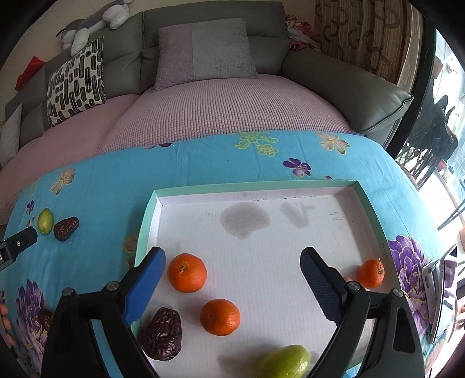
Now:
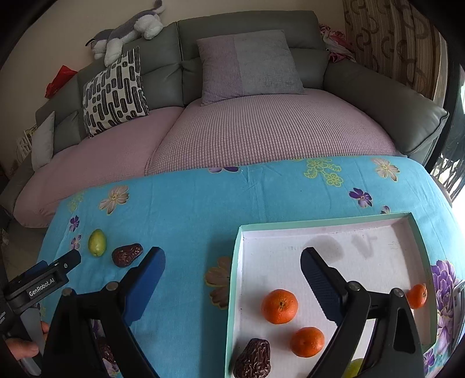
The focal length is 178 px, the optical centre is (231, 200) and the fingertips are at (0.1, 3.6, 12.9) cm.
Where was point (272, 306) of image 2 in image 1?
[175, 270]
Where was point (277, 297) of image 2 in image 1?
[179, 260]
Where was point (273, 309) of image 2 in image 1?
[175, 274]
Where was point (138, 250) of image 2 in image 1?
[74, 223]
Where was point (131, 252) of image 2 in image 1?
[68, 224]
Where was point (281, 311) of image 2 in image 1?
[182, 276]
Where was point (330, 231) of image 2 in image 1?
[253, 197]
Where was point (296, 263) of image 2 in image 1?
[212, 229]
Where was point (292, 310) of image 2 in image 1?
[195, 276]
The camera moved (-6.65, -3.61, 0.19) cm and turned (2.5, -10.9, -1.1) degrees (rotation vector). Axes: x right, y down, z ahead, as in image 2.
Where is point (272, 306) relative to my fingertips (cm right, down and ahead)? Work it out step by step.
In image 1: (175, 270)
Lens distortion: too large to triangulate
Estimated depth ≈ 15.3 cm
Right of the camera ≈ 4.1 cm
Down from the camera ≈ 10.6 cm
Offset = (right, down, depth) - fingertips = (4.1, 10.6, 15.3) - (0.1, 3.6, 12.9) = (4.0, 7.0, 2.4) cm
Between the fingers? no
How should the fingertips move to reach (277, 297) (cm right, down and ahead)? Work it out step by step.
In image 1: (179, 260)
Lens distortion: too large to triangulate
Estimated depth ≈ 15.9 cm
Right of the camera ≈ 4.6 cm
Down from the camera ≈ 9.9 cm
Offset = (right, down, depth) - fingertips = (4.6, 9.9, 15.9) - (0.1, 3.6, 12.9) = (4.5, 6.3, 3.0) cm
Between the fingers? no
